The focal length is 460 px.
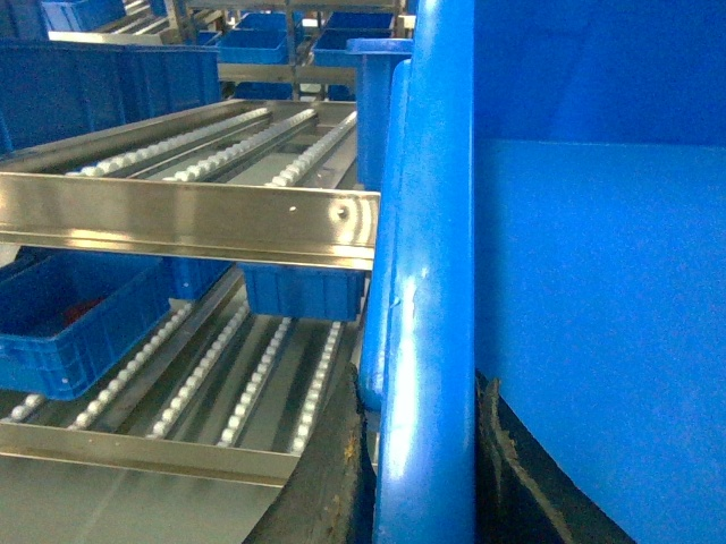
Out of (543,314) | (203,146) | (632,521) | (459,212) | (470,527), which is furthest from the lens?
(203,146)

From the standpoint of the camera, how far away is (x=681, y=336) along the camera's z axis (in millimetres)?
246

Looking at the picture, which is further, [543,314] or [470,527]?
[543,314]

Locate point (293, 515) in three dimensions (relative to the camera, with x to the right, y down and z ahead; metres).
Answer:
(-0.011, 0.032, 0.063)

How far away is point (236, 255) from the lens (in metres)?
0.591

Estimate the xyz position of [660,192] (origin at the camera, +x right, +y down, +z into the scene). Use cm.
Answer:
(17.4, -5.5, 27.9)

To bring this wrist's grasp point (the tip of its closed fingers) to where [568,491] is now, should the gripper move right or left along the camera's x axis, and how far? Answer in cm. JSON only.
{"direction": "right", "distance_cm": 1.9}

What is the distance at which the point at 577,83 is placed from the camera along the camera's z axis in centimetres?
25.7

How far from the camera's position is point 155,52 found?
103.6cm

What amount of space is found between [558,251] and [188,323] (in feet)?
3.935

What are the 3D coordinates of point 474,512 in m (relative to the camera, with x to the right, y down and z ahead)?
(0.016, 0.038, 0.075)

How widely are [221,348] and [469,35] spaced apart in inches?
46.82

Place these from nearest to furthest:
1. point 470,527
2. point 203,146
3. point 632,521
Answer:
point 470,527 → point 632,521 → point 203,146

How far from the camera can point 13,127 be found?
0.726 metres

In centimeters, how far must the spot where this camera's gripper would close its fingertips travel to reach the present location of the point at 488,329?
15.5

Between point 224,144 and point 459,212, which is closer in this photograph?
point 459,212

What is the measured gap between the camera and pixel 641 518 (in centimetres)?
20.2

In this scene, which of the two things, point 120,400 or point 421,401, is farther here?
point 120,400

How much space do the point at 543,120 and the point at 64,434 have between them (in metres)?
1.035

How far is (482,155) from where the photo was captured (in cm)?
28.7

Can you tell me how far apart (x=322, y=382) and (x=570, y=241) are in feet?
3.011

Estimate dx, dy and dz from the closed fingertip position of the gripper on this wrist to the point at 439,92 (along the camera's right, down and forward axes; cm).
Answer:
(0.6, -6.6, 0.5)

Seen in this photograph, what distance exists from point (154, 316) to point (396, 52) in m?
1.086

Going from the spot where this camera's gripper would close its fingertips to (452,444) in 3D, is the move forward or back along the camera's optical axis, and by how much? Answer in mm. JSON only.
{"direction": "back", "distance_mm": 27}

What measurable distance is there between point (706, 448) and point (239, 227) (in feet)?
1.670

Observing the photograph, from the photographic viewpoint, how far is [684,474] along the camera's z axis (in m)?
0.208

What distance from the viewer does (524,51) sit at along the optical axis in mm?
236
